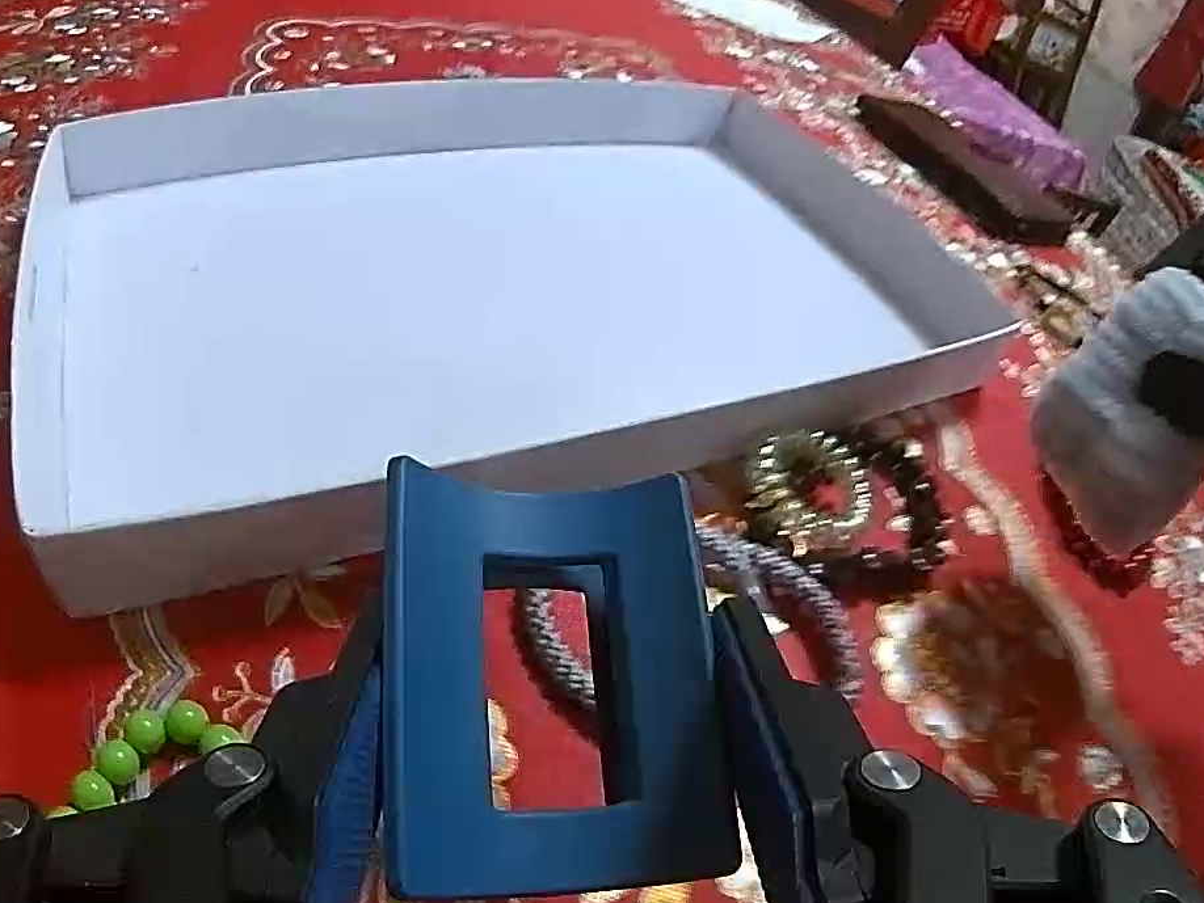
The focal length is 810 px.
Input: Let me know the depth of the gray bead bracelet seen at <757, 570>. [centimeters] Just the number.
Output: 20.4
